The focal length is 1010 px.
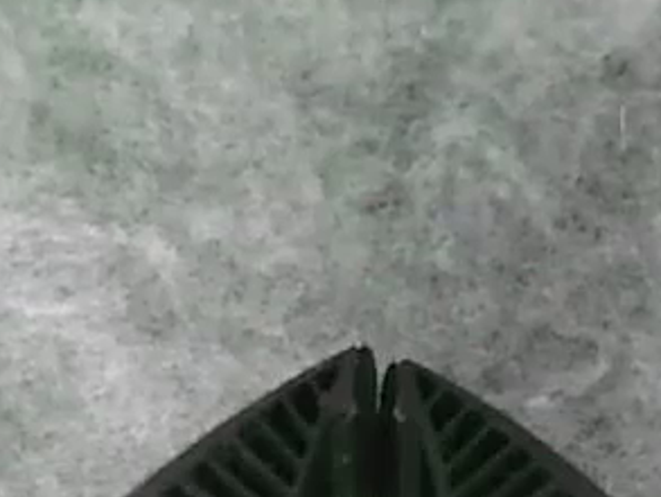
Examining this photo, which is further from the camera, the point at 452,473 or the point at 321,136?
the point at 321,136

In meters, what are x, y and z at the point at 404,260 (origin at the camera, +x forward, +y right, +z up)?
(0.133, 0.010, -0.002)

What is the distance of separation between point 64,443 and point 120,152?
0.038 metres

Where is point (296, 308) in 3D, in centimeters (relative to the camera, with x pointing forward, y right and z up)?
(13.4, -0.4, -0.8)

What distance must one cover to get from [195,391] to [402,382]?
3.0 centimetres

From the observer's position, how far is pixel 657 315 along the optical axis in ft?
0.431

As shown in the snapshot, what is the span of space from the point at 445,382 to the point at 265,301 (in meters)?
0.028

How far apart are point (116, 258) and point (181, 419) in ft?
0.073

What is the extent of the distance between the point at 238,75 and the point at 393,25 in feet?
0.069

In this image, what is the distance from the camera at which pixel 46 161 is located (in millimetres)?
135

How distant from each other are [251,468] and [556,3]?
6.9cm

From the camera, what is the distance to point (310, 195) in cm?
13.3

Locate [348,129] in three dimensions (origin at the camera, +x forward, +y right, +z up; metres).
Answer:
(0.132, 0.002, 0.015)

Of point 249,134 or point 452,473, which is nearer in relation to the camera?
point 452,473

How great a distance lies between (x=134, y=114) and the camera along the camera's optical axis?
13.4 cm

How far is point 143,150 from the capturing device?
134mm

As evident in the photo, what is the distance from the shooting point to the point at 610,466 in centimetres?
13.4

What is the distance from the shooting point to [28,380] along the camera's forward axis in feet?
0.449

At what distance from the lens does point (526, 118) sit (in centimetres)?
13.0

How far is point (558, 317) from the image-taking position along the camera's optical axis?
0.433 ft

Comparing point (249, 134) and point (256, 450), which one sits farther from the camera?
point (249, 134)
